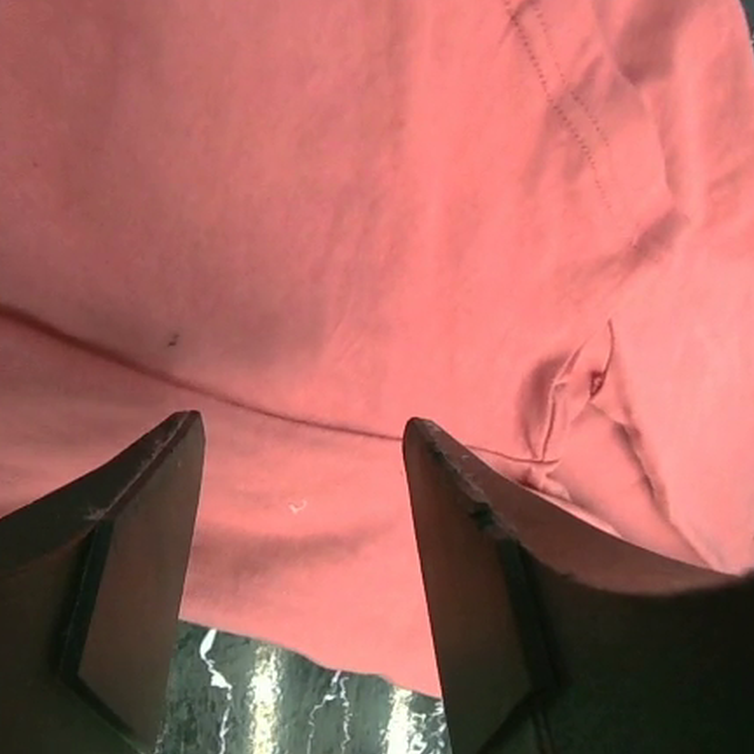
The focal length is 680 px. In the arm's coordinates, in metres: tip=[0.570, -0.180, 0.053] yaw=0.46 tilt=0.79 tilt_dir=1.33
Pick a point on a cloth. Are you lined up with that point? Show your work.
Cloth: at (315, 184)
Going straight down, the gripper lands at: (254, 400)
Error right in the picture: about 0.015 m
Error up in the picture: about 0.051 m
Picture right, in the arm's axes = (cos(yaw), sin(yaw)) = (cos(0.46), sin(0.46)) = (0.896, 0.444)
Picture up, in the arm's axes = (-sin(yaw), cos(yaw)) = (-0.444, 0.896)
Move = error right * picture right + error up * picture up = 0.015 * (0.896, 0.444) + 0.051 * (-0.444, 0.896) = (-0.009, 0.052) m
New position = tip + move = (0.570, -0.180) + (-0.009, 0.052) = (0.561, -0.128) m
Length of the move = sqrt((-0.009)^2 + 0.052^2) = 0.053 m
Lined up (within 0.02 m)? 0.053 >= 0.02, so no
